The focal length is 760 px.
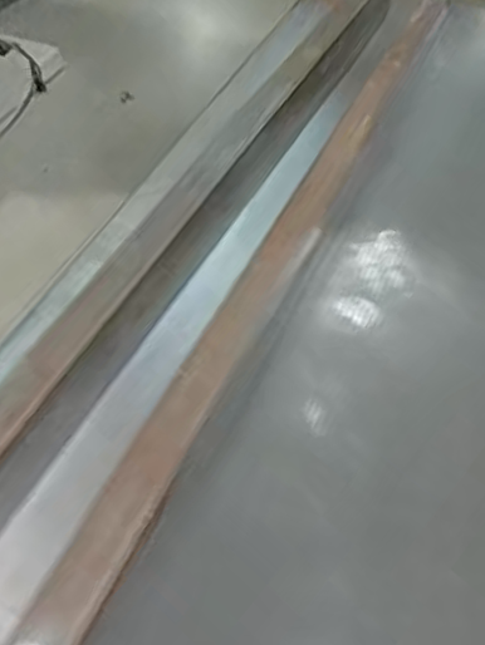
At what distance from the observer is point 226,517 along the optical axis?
55.2 centimetres

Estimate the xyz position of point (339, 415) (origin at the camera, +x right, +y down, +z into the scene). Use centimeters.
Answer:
(7.6, 7.3, 60.1)

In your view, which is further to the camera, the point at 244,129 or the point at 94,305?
the point at 244,129

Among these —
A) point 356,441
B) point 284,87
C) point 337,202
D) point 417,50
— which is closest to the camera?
point 356,441

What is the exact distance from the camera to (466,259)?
2.339 ft

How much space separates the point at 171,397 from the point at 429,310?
24.2cm

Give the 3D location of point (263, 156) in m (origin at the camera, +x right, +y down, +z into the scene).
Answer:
(0.024, -0.194, 0.872)

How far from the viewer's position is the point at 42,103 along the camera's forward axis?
2615mm

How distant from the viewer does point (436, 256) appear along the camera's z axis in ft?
2.354

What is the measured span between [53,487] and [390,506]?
0.276 meters

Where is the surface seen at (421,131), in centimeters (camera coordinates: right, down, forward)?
(20.6, -22.0, 85.2)

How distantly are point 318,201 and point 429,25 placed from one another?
0.418 metres

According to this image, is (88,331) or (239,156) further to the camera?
(239,156)

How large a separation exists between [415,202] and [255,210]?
0.188m

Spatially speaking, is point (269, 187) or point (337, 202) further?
point (269, 187)

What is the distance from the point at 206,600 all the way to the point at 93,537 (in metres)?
0.085

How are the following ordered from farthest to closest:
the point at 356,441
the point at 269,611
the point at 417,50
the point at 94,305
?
the point at 417,50, the point at 94,305, the point at 356,441, the point at 269,611

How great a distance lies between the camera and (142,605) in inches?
20.06

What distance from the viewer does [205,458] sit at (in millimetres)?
575

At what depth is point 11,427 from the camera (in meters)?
0.579

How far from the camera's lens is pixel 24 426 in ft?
1.919

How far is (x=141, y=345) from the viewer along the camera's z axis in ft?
2.385

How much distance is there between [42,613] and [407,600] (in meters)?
0.234
